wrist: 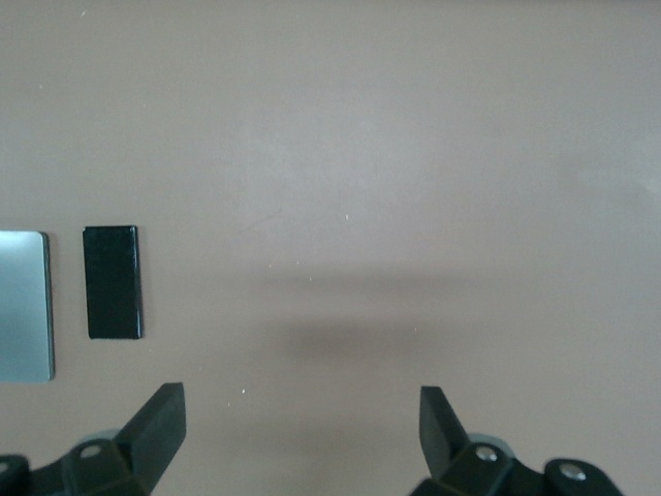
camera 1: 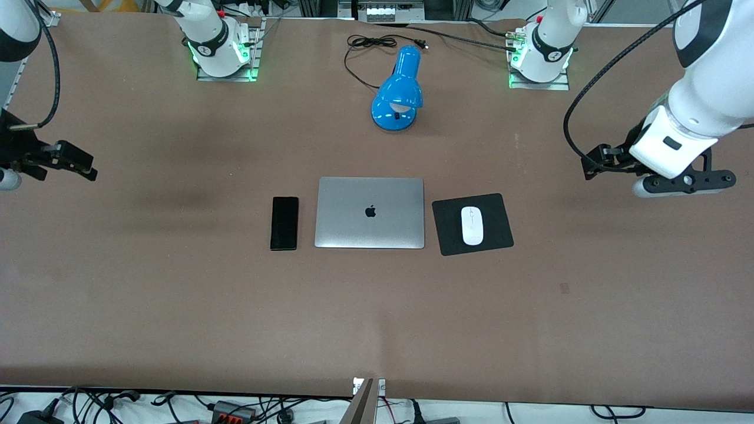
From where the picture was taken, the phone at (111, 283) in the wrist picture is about 54.7 centimeters away.
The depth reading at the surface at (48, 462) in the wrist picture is 57.6 centimeters.
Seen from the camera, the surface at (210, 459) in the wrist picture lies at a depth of 57.4 centimeters.
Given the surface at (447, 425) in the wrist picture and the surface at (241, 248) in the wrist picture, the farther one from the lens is the surface at (241, 248) in the wrist picture.
